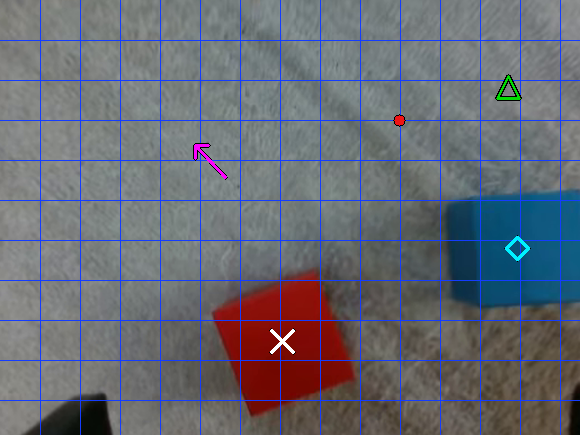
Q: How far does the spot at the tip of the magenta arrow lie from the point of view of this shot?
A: Roughly 10.4 in
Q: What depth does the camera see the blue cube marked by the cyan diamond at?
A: Roughly 8.9 in
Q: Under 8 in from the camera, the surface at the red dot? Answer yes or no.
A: No
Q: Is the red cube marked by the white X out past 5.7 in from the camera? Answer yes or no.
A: Yes
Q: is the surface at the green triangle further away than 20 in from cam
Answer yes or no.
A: No
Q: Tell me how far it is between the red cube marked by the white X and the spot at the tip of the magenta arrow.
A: Roughly 3.3 in
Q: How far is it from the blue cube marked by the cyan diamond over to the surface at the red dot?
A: Roughly 2.7 in
